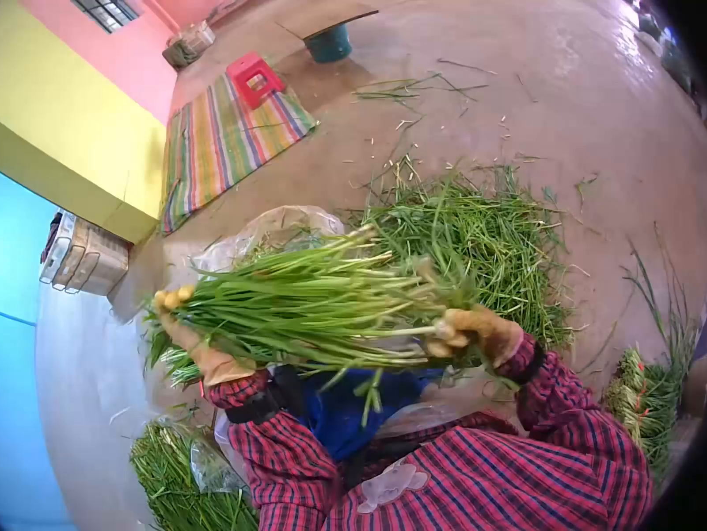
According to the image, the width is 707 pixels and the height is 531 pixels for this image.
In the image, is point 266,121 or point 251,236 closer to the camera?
point 251,236

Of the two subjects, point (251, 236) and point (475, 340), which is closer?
point (475, 340)

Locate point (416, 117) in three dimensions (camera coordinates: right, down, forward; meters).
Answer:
(0.294, -0.646, 1.057)

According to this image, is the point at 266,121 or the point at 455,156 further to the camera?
the point at 266,121

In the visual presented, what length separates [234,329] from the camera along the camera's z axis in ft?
0.898

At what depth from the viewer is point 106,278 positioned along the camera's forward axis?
46.92 inches

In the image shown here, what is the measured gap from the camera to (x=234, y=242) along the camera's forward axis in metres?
0.989

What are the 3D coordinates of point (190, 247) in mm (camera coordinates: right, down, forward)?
(-792, -85, 1163)

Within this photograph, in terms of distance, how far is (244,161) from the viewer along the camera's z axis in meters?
1.207

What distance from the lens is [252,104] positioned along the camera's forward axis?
136.4 cm

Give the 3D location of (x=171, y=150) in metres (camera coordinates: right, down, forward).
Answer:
(-1.293, -0.844, 1.518)

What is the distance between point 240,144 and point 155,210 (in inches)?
25.55

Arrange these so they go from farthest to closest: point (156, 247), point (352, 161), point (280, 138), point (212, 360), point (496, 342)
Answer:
point (156, 247) → point (280, 138) → point (352, 161) → point (496, 342) → point (212, 360)

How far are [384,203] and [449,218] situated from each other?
26.4 centimetres

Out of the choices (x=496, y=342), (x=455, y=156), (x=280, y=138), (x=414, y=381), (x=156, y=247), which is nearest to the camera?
(x=496, y=342)

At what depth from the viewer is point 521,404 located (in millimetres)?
301

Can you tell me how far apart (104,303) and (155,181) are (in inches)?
36.42

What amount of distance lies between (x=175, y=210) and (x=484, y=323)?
4.999ft

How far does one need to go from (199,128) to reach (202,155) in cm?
33.7

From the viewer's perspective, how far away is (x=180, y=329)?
27.8 cm

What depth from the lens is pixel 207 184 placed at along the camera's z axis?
1242 millimetres

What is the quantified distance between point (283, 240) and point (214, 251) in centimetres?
28.9

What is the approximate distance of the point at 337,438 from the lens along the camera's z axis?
366 mm
